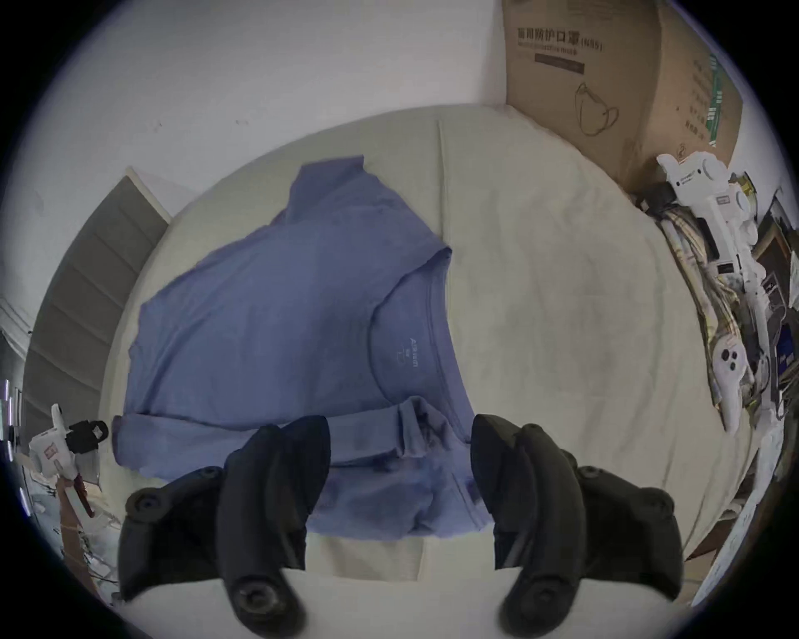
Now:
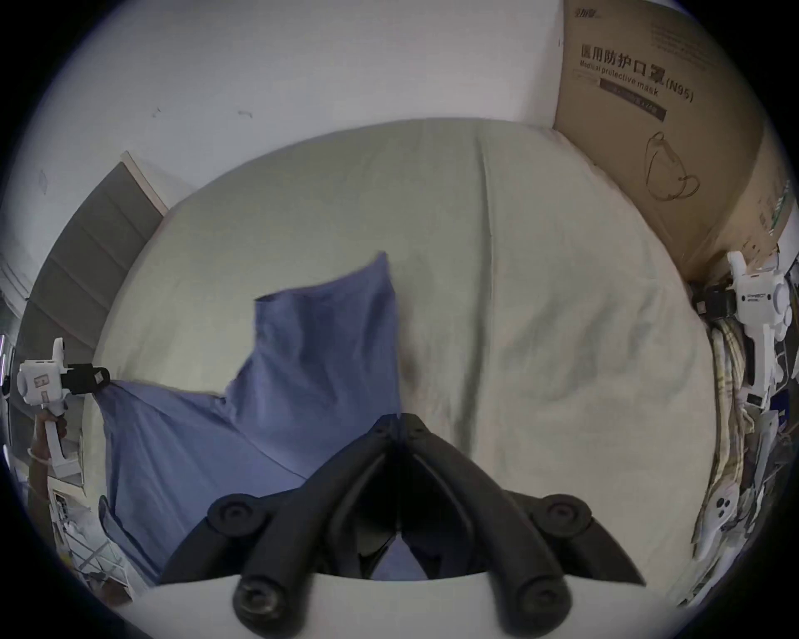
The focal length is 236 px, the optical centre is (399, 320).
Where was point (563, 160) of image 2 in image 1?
[509, 124]
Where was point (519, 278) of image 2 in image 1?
[466, 191]
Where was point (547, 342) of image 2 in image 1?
[491, 220]
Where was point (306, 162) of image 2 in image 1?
[301, 155]
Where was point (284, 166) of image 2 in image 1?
[282, 161]
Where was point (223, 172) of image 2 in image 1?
[223, 177]
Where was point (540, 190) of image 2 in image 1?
[485, 144]
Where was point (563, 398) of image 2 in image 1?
[510, 249]
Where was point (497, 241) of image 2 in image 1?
[450, 175]
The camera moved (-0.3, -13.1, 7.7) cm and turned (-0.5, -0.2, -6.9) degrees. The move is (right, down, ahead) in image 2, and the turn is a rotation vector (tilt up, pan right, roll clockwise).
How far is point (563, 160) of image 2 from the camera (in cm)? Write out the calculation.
Same point in image 1: (509, 124)
Lens distortion: too large to triangulate
Estimated depth ≈ 34.2 cm
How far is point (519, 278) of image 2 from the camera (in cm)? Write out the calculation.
Same point in image 1: (466, 191)
Lens distortion: too large to triangulate
Estimated depth ≈ 21.8 cm
